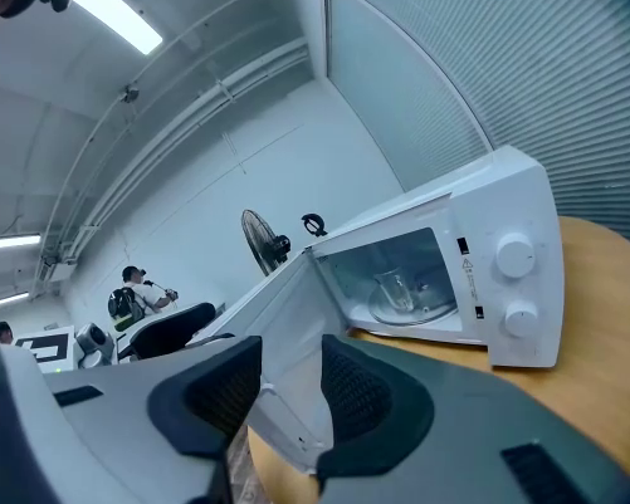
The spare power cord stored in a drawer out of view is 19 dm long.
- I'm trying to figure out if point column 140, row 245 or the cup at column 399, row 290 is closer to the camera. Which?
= cup at column 399, row 290
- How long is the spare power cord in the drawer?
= The spare power cord is 19 dm long.
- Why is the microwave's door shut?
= The microwave's door isn't shut; it's hanging wide open.
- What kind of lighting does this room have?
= The room is lit by bright, long white lights on the ceiling.
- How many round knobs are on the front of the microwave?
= There are two round knobs on the front of the microwave.
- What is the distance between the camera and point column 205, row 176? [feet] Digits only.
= 6.6
